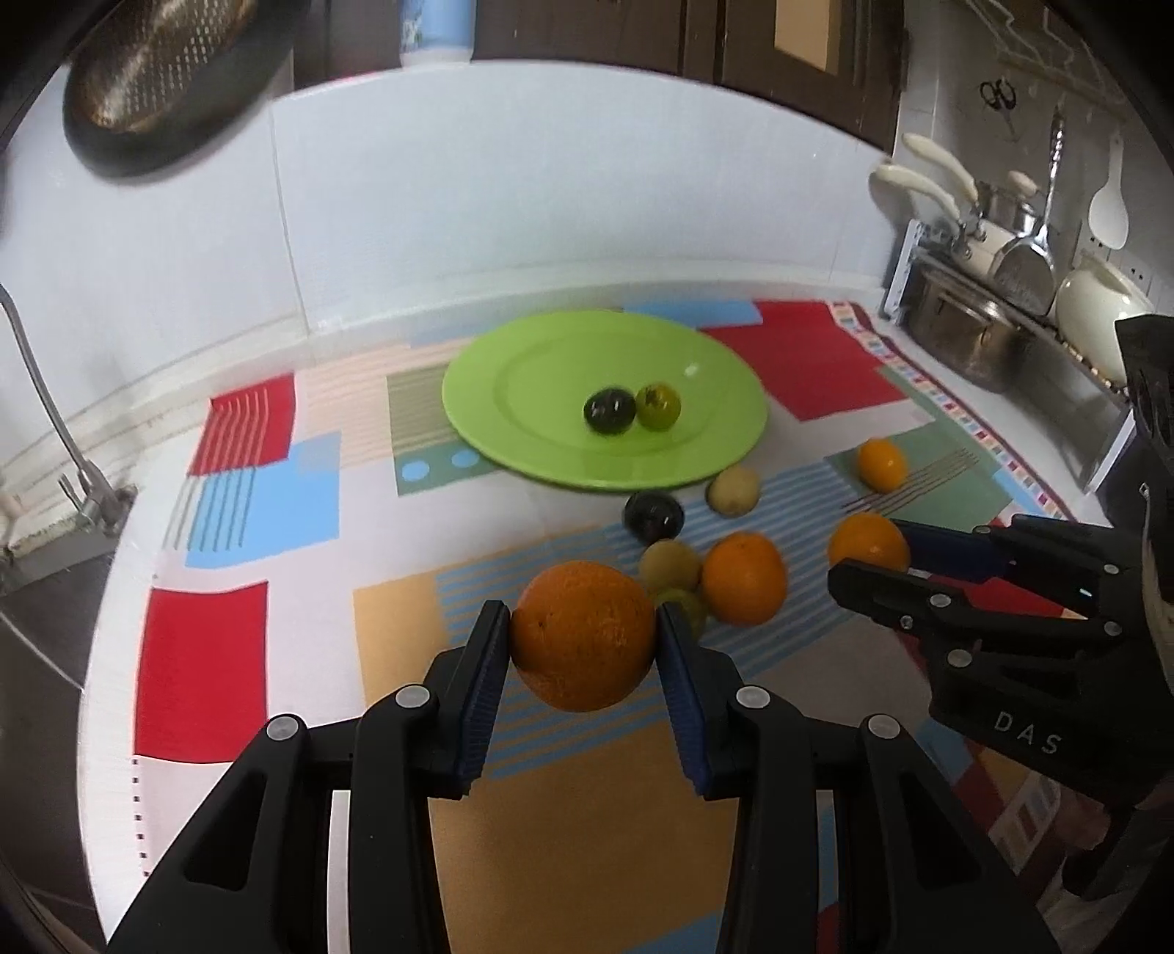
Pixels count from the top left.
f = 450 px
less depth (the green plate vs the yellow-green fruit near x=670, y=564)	the yellow-green fruit
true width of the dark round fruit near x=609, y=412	31 millimetres
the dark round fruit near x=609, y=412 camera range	257 millimetres
